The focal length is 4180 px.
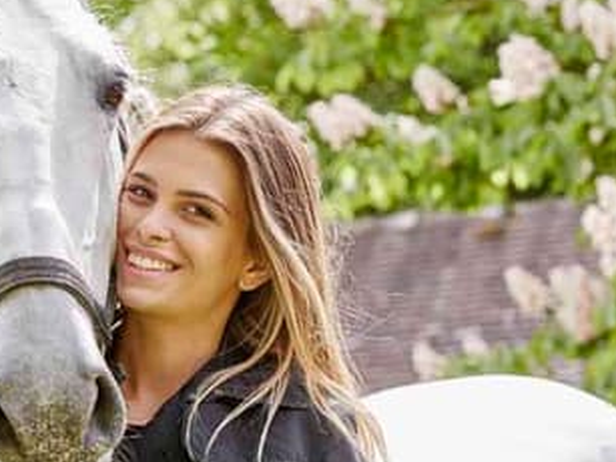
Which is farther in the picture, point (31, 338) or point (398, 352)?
point (398, 352)

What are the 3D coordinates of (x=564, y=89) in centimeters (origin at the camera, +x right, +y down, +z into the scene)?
(99, -55, 1615)

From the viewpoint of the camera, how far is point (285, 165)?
614 cm

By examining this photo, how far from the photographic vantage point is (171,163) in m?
6.01

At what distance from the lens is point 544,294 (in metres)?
16.8

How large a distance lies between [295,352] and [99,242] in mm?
496

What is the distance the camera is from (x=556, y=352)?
16.7 m

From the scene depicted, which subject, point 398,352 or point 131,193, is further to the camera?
point 398,352

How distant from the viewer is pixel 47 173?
5.50 metres

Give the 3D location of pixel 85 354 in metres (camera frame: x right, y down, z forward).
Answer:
(-0.27, 0.15, 5.15)

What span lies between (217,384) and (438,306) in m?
28.0

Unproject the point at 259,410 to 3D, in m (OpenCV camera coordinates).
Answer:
(-0.07, 0.26, 5.94)

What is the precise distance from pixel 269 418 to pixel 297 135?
60cm

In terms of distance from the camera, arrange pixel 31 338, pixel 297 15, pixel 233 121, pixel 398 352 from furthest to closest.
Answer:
pixel 398 352 → pixel 297 15 → pixel 233 121 → pixel 31 338

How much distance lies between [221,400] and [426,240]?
1185 inches

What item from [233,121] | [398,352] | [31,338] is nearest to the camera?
[31,338]

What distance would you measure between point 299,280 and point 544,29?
10.9 metres

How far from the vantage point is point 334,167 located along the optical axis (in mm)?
16933

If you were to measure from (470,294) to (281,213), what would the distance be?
91.2 ft

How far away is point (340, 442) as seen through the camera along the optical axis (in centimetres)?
591

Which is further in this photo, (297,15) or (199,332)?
(297,15)

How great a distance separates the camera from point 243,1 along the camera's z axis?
78.3ft

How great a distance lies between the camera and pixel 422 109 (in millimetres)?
22263
